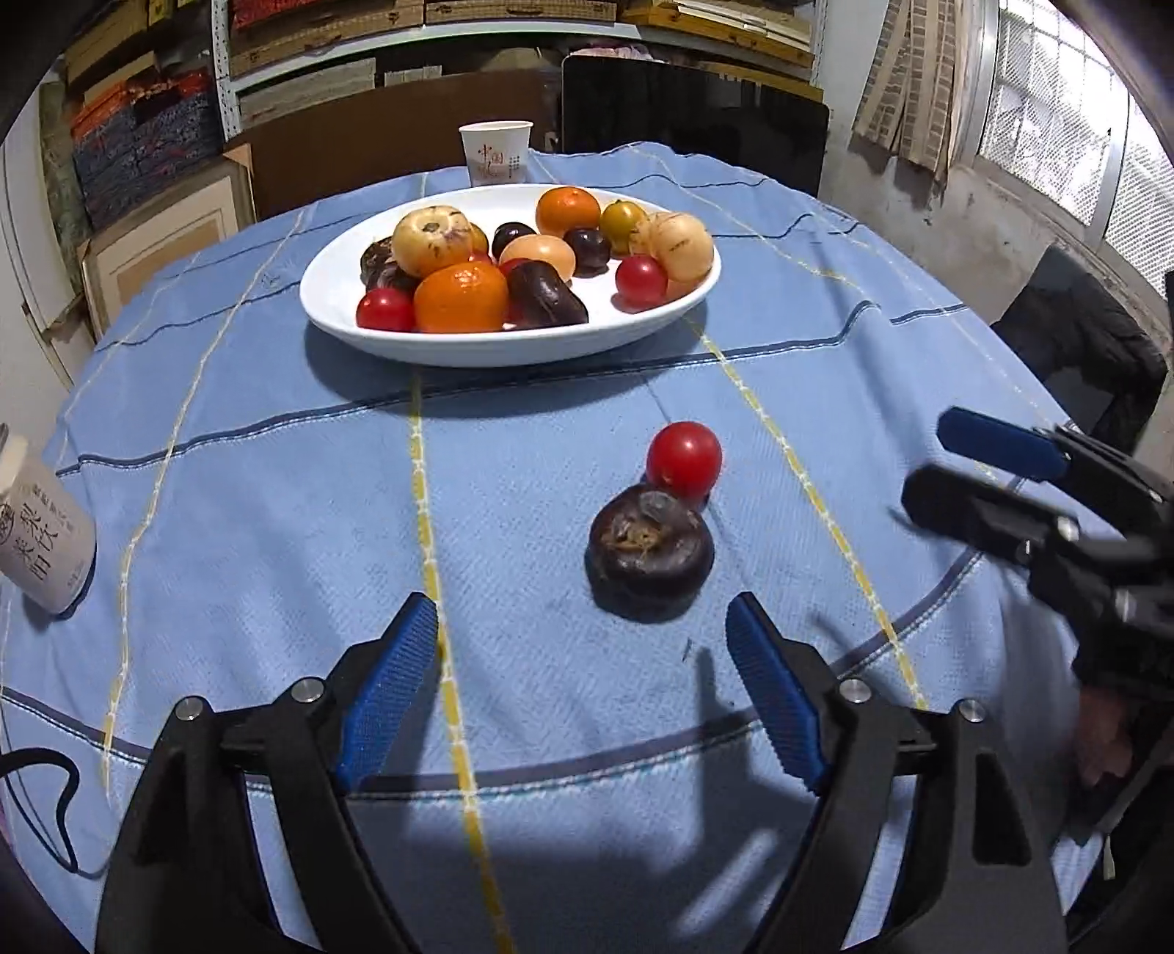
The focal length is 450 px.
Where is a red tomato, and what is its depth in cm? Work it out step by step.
Position in the image: (683, 456)
Endpoints: (650, 442), (718, 476)
Size in pixels = √((718 − 650)² + (476 − 442)²) = 76 px
True size ≈ 2.7 cm
Distance from the camera = focal length × true size / size in pixels = 450 × 2.7 / 76 = 16.0 cm
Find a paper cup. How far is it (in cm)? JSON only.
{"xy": [495, 154], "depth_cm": 33.8}
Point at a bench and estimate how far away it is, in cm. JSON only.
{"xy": [256, 514], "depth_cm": 15.5}
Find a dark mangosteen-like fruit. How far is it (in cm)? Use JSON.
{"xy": [649, 550], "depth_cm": 13.4}
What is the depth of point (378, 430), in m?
0.18
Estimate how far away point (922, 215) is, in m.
0.96
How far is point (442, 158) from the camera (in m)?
0.94
